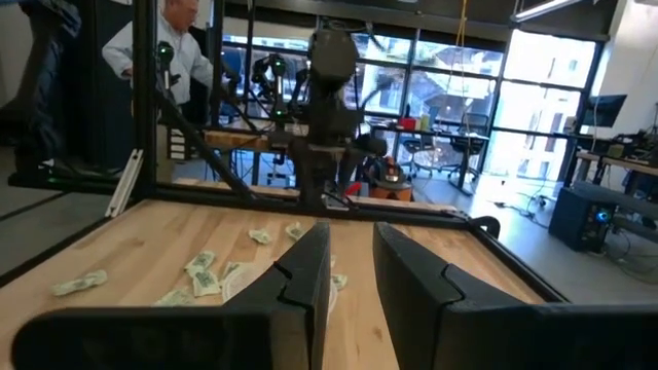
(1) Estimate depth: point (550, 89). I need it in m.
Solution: Depth: 4.19 meters.
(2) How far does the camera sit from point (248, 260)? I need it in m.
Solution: The camera is 0.52 meters from point (248, 260).
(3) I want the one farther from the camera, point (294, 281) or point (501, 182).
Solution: I think point (501, 182).
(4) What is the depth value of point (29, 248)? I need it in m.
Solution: Approximately 0.48 meters.
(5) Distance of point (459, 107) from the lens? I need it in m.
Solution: I'd say 4.30 meters.
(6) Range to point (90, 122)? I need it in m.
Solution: About 2.81 meters from the camera.
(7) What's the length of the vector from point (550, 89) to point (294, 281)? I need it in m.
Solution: Around 5.14 meters.
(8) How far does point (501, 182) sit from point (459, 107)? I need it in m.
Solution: It's about 1.13 meters.
